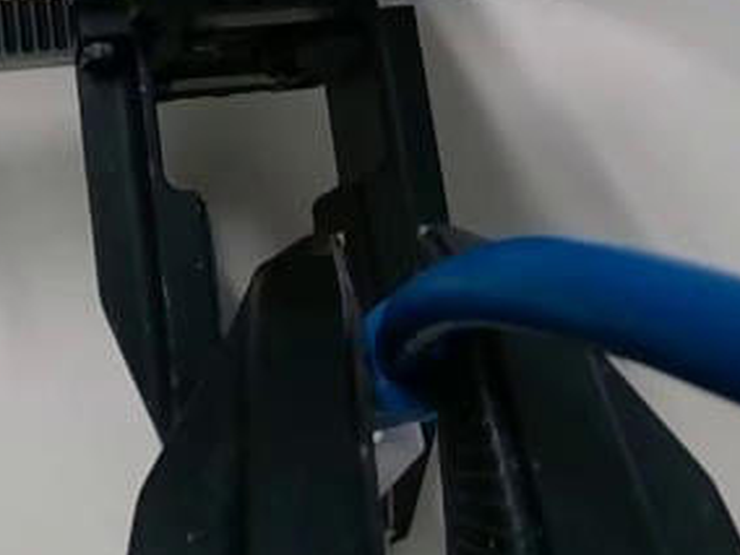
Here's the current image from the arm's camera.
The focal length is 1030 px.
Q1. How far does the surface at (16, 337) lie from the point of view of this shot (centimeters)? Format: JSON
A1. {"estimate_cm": 15.5}

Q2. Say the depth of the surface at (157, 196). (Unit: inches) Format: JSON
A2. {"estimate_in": 4.9}

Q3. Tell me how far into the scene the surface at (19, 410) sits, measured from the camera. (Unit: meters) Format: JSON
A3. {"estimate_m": 0.149}

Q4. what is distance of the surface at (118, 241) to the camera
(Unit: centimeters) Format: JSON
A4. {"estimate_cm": 12.3}

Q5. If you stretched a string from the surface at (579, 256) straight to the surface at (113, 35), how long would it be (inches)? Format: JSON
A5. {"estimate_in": 3.1}

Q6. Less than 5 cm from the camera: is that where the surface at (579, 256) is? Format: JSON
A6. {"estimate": false}

